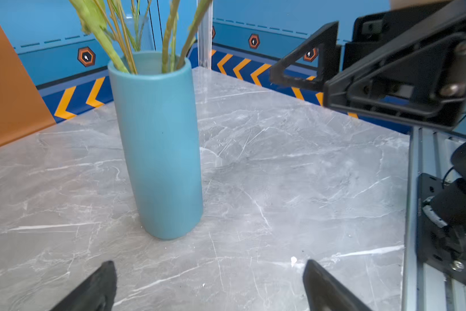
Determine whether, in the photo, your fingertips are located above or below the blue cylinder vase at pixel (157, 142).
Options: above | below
below
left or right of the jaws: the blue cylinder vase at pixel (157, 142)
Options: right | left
left
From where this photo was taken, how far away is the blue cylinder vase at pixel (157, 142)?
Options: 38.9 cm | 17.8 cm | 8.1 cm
17.8 cm
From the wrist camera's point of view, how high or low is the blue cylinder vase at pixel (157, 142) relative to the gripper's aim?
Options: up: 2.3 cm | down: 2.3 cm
up: 2.3 cm
